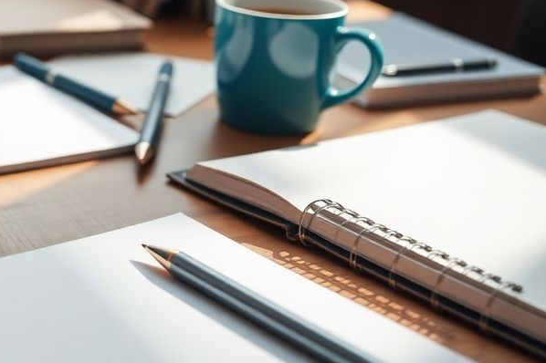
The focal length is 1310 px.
Set the gripper width for the blue pen seen at (72, 87): how wide is it? (in cm) Reply in plain English.
Answer: The blue pen seen at (72, 87) is roughly 1.1cm across.
the teal coffee mug seen at (282, 57) or the notebook cover seen at (47, 18) nearer to camera
Reply in plain English.
Answer: Between the teal coffee mug seen at (282, 57) and the notebook cover seen at (47, 18), the lens is nearest to the teal coffee mug.
Quick one: depth of the blue pen seen at (72, 87)? (in cm) Reply in plain English.
Answer: In camera coordinates, the blue pen seen at (72, 87) has a depth of 101.6cm.
